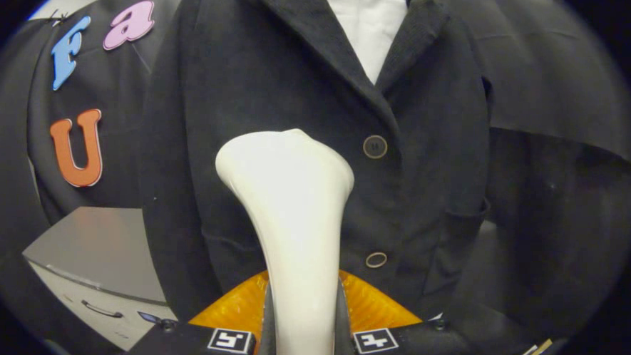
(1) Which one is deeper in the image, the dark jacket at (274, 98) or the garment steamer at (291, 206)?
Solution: the dark jacket
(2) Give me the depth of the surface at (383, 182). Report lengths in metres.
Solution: 0.187 metres
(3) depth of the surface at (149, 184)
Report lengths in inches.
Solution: 6.5 inches
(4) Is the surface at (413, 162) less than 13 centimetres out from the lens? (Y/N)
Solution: N
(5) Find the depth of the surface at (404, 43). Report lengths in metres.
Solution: 0.176 metres
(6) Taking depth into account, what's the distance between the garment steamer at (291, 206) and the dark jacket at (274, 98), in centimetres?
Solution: 10.1 centimetres
